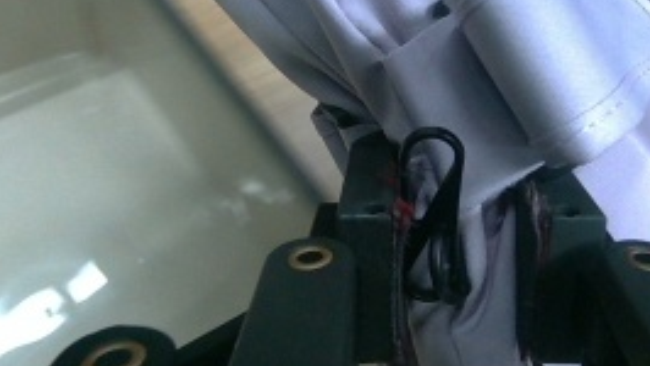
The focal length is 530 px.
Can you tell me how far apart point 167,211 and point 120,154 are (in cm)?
3.9

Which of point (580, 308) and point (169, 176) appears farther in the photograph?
point (169, 176)

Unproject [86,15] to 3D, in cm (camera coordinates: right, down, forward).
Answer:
(-13.1, -9.4, 31.1)

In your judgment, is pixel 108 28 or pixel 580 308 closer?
pixel 580 308

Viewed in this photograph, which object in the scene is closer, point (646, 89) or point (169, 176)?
point (646, 89)

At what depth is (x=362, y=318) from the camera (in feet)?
0.263

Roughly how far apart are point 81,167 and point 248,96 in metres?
0.090

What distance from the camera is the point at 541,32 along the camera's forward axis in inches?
2.93

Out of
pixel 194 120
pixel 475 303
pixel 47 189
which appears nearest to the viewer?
pixel 475 303

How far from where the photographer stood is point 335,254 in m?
0.074

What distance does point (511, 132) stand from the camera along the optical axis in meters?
0.083

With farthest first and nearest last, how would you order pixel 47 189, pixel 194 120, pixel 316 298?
pixel 194 120, pixel 47 189, pixel 316 298

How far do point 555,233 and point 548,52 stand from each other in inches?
1.05

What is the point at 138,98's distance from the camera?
0.298 m

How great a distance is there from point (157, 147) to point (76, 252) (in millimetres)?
63

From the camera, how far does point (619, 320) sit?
0.200ft

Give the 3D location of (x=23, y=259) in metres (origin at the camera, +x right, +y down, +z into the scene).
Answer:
(-0.130, 0.033, 0.252)

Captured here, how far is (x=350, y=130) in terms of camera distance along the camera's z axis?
11.5 centimetres

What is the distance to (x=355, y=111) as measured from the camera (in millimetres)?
112

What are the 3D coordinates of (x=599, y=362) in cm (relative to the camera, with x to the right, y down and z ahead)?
(3.8, 2.5, 6.9)

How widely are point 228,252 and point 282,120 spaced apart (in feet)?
0.270

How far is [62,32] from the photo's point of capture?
1.001 feet

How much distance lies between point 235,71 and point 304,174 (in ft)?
0.260
